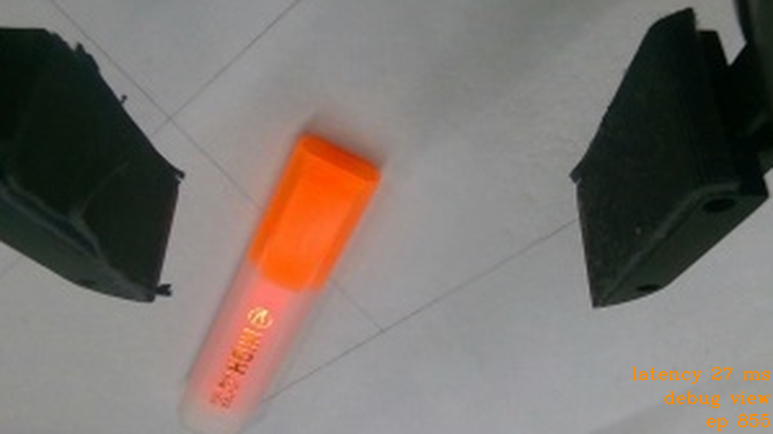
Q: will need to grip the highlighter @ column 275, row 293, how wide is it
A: Around 2.3 centimeters.
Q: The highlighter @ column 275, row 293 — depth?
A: Around 16.4 centimeters.
